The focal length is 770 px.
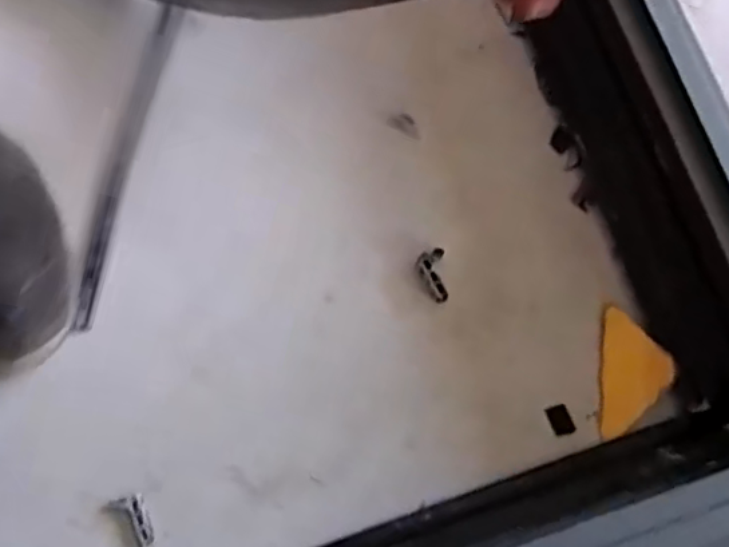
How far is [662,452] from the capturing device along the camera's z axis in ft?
1.345

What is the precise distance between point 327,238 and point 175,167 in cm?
9.8

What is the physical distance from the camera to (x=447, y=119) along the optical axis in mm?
467

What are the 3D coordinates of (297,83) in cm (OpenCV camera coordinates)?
(-4.1, -11.5, 46.4)

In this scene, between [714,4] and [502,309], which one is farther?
[714,4]

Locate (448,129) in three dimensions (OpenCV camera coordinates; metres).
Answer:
(0.051, -0.088, 0.465)

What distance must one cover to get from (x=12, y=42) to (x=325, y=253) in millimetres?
238

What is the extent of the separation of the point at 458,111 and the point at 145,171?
0.627ft

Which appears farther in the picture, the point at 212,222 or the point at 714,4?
the point at 714,4

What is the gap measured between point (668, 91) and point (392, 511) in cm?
26.7

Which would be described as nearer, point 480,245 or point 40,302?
point 40,302

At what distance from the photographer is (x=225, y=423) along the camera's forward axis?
431mm

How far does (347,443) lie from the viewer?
1.396 feet

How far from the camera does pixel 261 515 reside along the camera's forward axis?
16.45 inches

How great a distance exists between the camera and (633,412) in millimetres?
429

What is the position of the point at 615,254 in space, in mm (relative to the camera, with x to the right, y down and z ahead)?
(149, -11, 455)

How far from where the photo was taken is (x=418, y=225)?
17.72 inches

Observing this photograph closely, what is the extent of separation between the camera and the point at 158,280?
44.1 centimetres

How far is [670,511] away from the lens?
358 millimetres

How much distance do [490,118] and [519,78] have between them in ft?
0.109

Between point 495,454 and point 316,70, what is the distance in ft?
0.821
